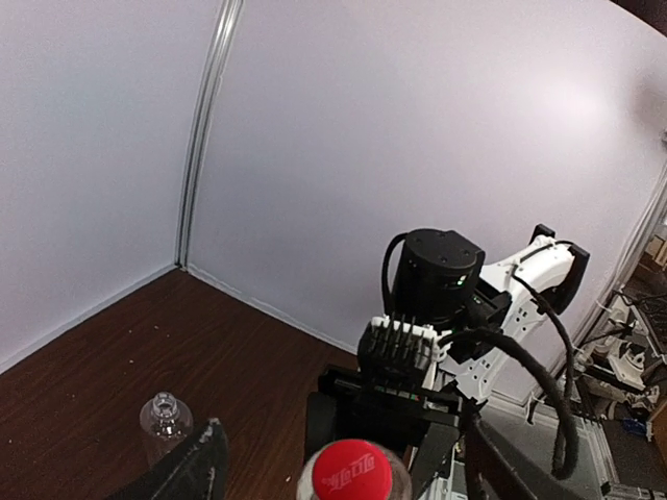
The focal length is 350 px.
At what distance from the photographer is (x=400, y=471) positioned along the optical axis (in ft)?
0.567

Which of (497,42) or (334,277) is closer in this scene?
(497,42)

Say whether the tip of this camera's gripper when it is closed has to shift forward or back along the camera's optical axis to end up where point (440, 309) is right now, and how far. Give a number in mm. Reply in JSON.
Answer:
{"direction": "forward", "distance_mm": 156}

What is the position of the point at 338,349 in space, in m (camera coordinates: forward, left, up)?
(0.790, 0.010, -0.206)

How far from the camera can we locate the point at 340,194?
0.742 meters

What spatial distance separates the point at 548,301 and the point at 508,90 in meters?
0.400

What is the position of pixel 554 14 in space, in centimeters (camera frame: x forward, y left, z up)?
(47.7, -41.1, 47.6)

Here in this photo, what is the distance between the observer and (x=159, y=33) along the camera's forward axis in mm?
529

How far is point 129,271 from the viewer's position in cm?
73.7

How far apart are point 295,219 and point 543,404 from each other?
31.50 inches

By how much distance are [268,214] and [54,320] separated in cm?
54.1

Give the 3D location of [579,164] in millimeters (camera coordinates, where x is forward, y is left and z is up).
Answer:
(563, -465, 188)

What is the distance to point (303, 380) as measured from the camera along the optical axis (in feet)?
2.209

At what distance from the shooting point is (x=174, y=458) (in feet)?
0.215

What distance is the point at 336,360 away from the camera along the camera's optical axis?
754 millimetres

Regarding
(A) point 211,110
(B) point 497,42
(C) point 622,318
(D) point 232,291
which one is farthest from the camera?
(D) point 232,291

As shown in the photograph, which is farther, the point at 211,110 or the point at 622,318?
the point at 211,110

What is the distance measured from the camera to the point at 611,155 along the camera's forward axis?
1.750 feet

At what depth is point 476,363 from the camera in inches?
20.80

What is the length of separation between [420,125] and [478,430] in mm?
647

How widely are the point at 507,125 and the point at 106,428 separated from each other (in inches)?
34.67

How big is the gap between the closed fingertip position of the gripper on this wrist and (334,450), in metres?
0.102

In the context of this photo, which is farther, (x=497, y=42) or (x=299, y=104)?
(x=299, y=104)

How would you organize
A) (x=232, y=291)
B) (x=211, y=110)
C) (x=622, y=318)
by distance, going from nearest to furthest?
1. (x=622, y=318)
2. (x=211, y=110)
3. (x=232, y=291)

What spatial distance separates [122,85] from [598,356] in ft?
5.373

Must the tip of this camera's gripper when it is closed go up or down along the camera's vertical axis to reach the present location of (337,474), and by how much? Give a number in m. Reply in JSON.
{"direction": "down", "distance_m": 0.063}

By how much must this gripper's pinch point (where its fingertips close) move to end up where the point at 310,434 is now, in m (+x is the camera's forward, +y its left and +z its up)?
(0.105, 0.021, -0.055)
